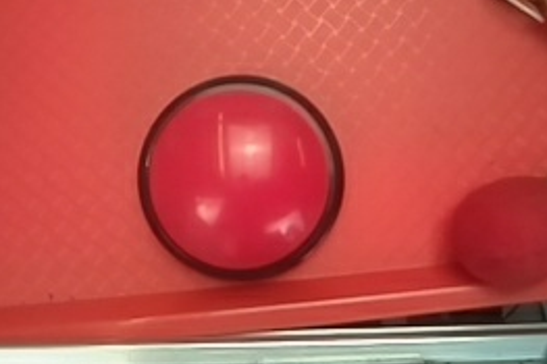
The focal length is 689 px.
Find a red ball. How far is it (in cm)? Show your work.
Location: (516, 231)
Edges: (517, 177), (517, 290)
Apparent span = 290 − 177 = 113 px
Real span ≈ 4.6 cm
Distance from the camera = focal length × real span ÷ apparent span = 689 × 4.6 ÷ 113 = 28.0 cm
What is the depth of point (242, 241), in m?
0.275
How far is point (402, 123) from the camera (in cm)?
31.1
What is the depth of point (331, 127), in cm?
31.0
